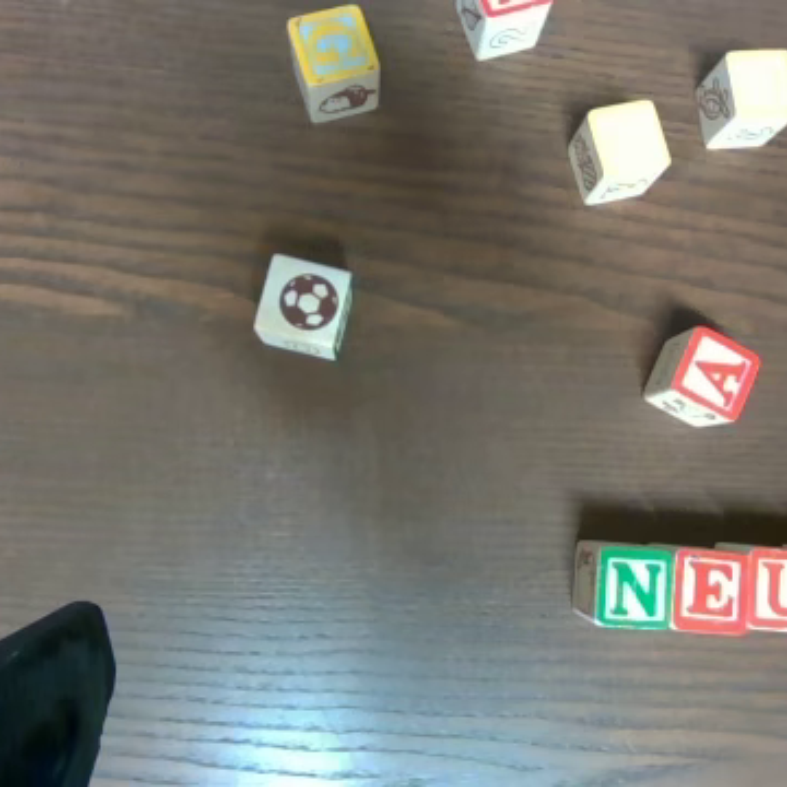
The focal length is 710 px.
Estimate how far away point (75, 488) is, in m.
0.274
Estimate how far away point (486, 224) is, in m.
0.308
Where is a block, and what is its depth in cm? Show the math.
Pixel: (353, 79)
Edges: (296, 73), (374, 54)
Size in the image = √((374 - 296)² + (73 - 54)²) = 80 px
Physical size ≈ 3.2 cm
Distance = focal length × physical size / size in the image = 710 × 3.2 / 80 = 28.4 cm
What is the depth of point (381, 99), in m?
0.311
